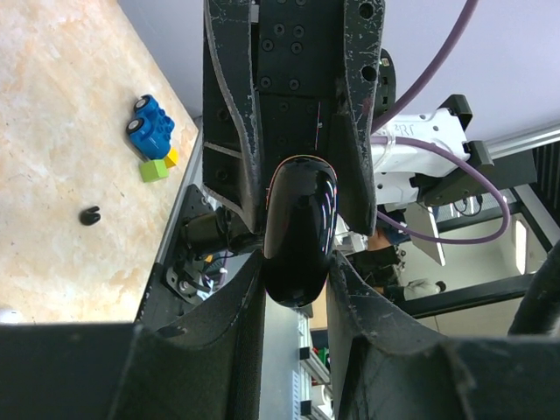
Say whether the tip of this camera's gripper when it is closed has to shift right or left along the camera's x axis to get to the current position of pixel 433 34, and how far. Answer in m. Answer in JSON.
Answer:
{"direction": "right", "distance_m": 0.263}

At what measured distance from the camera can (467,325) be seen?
157.52 inches

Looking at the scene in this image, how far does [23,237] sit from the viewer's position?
1.106ft

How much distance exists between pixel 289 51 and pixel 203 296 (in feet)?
1.491

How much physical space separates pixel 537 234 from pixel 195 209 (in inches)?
186.77

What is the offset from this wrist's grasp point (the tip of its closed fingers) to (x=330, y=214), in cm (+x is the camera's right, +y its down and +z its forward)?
(0.9, -1.8, -3.0)

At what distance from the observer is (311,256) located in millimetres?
119

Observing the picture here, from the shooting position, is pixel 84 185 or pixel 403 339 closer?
pixel 403 339

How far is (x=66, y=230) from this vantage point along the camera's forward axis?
15.01 inches

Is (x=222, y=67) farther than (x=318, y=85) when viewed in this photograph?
No

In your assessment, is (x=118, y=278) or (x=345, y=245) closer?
(x=118, y=278)

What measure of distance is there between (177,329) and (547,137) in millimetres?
931

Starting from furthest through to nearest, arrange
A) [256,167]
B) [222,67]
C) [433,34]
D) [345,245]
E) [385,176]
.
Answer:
[345,245]
[433,34]
[385,176]
[222,67]
[256,167]

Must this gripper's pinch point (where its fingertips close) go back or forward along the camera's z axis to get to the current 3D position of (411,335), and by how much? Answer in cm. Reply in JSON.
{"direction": "back", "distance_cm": 7.8}

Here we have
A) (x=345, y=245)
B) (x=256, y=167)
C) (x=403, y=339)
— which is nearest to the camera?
(x=403, y=339)

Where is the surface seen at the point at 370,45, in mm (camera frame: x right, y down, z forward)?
(43, -78, 178)

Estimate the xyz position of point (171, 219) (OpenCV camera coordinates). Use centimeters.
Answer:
(-15.9, 1.3, 56.2)

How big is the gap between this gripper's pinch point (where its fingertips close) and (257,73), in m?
0.099

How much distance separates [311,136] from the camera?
199 mm

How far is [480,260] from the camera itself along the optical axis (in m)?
4.345

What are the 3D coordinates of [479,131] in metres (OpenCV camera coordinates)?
(0.431, -0.169, 0.790)

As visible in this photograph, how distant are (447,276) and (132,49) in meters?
4.448

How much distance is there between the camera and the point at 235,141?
19.2cm

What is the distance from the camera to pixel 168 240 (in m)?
0.537

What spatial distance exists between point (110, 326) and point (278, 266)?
88mm

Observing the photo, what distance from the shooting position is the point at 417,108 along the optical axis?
0.750m

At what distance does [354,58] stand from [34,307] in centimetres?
32.7
